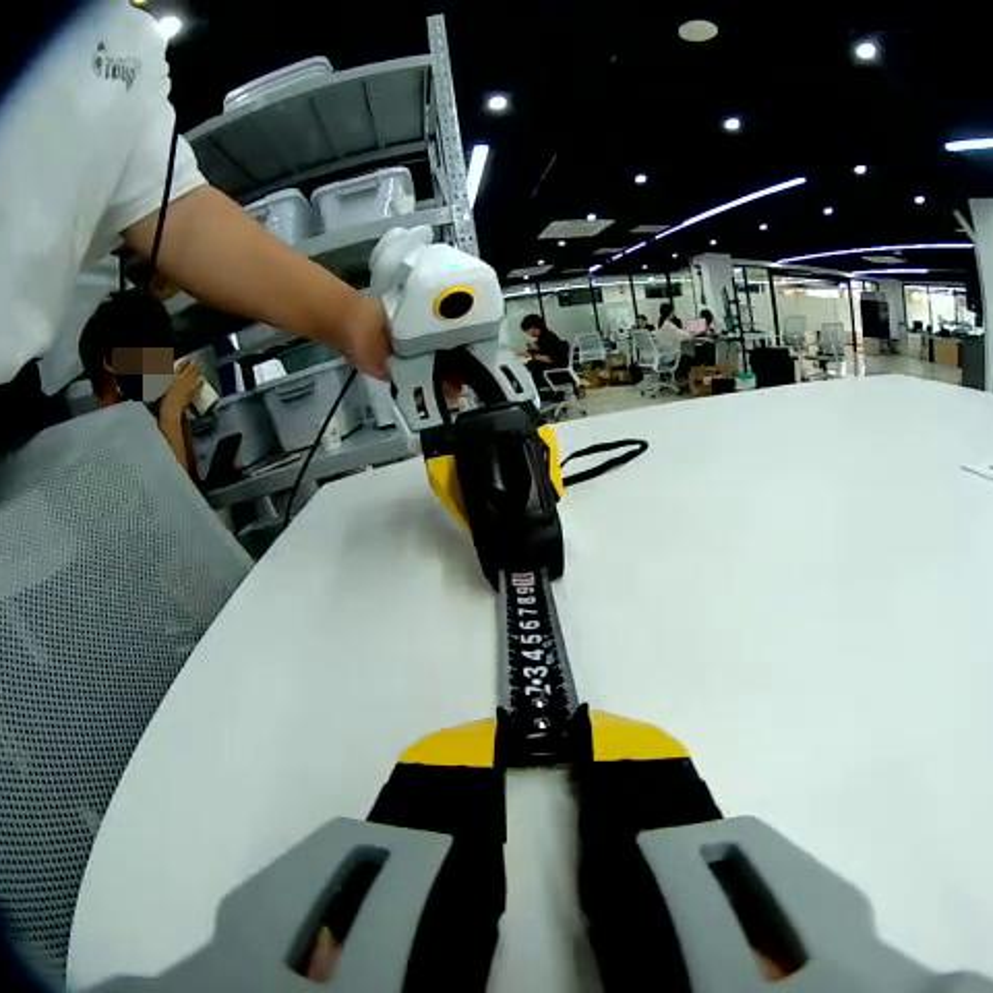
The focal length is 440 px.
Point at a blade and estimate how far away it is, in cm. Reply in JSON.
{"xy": [536, 691], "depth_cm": 12.8}
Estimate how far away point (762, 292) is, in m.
4.893
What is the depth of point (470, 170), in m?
2.694
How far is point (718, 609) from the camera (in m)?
0.171
